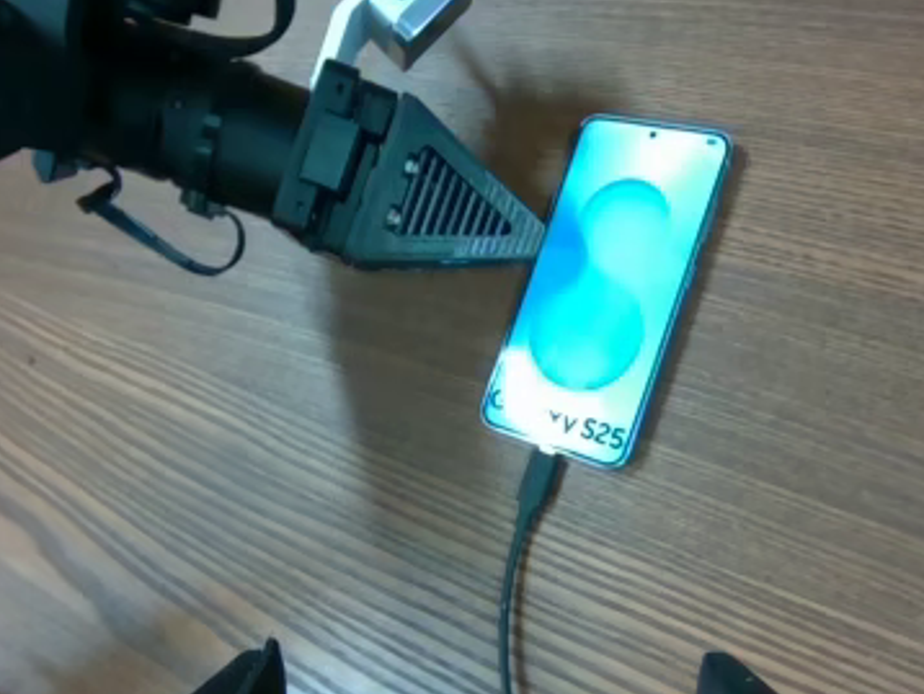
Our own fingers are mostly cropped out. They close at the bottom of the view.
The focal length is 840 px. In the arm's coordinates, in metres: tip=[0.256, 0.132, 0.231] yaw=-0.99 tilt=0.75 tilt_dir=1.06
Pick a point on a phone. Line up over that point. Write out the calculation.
Phone: pixel (566, 398)
Going straight down, the gripper lands at: (744, 609)
Offset right in the picture ≈ -0.067 m
Offset up in the picture ≈ 0.084 m
Picture right, in the arm's axes = (cos(yaw), sin(yaw)) = (cos(-0.99), sin(-0.99)) = (0.549, -0.836)
Picture up, in the arm's axes = (-sin(yaw), cos(yaw)) = (0.836, 0.549)
Move = offset right × picture right + offset up × picture up = -0.067 × (0.549, -0.836) + 0.084 × (0.836, 0.549) = (0.033, 0.102) m
Goal = tip + move = (0.256, 0.132) + (0.033, 0.102) = (0.289, 0.234) m
Distance to move = √(0.033² + 0.102²) = 0.107 m
Lined up to begin with (within 0.02 m)? 0.107 ≥ 0.02, so no
